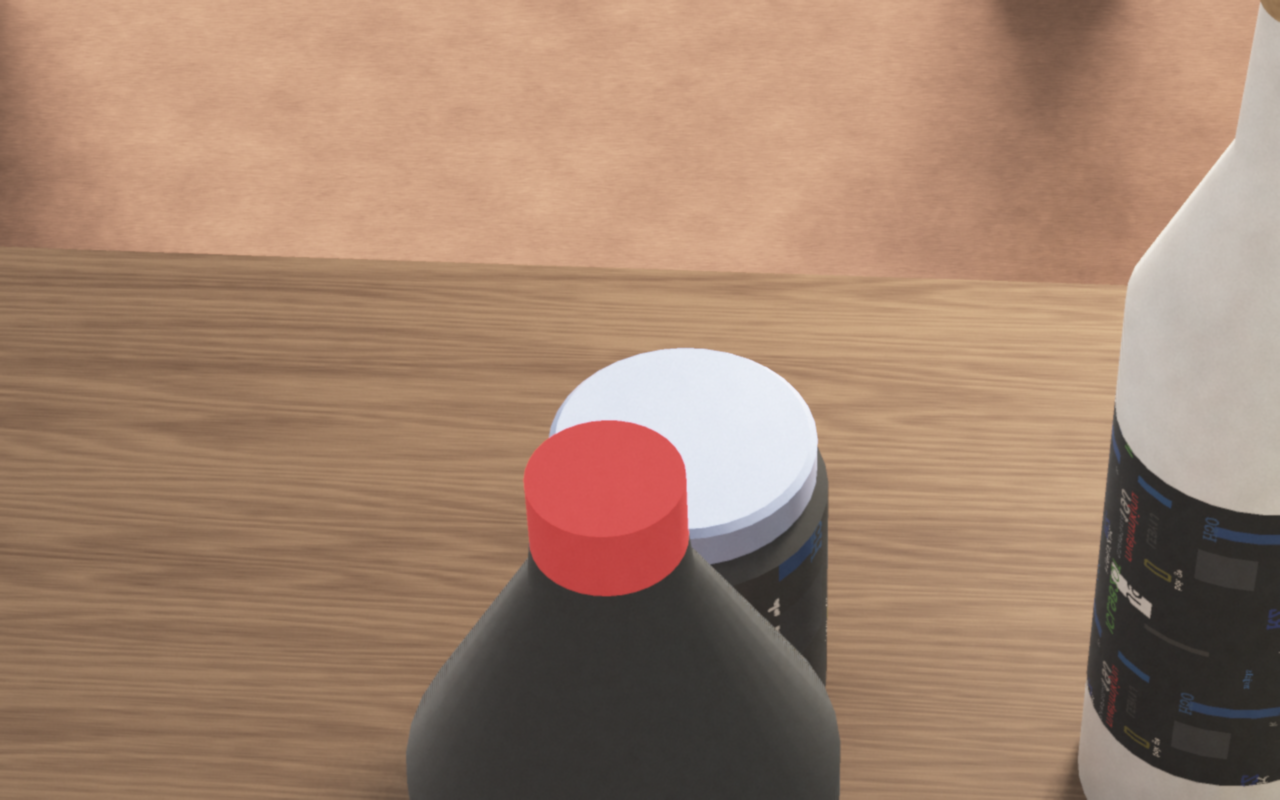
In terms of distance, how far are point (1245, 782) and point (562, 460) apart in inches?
13.64

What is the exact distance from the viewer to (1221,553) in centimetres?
76.5

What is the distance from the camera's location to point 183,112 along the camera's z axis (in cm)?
242.5

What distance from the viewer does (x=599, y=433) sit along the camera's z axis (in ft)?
1.81

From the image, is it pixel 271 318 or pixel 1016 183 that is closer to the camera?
pixel 271 318

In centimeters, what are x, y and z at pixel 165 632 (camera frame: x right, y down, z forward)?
(-15.0, 7.3, 93.7)

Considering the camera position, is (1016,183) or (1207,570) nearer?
(1207,570)

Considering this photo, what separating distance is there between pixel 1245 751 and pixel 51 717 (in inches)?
14.23

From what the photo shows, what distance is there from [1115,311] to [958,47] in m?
1.45

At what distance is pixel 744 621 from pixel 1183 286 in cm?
20.5

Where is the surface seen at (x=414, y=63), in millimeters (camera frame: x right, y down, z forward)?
(-187, -279, 2460)

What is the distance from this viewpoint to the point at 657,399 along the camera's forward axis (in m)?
0.85

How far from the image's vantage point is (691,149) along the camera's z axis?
236.6cm

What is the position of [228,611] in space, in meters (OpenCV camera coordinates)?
(-0.131, 0.067, 0.943)

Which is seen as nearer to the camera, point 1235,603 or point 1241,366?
point 1241,366

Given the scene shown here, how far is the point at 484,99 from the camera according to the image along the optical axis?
2422 mm

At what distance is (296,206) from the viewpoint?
2.33 m

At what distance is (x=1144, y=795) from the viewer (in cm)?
84.5

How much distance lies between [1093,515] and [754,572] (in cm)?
17.7

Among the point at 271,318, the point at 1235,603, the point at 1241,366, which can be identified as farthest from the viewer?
the point at 271,318

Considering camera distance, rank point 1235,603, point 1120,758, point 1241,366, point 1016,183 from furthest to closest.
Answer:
1. point 1016,183
2. point 1120,758
3. point 1235,603
4. point 1241,366

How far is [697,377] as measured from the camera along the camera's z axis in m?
0.85

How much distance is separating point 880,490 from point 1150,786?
6.54 inches
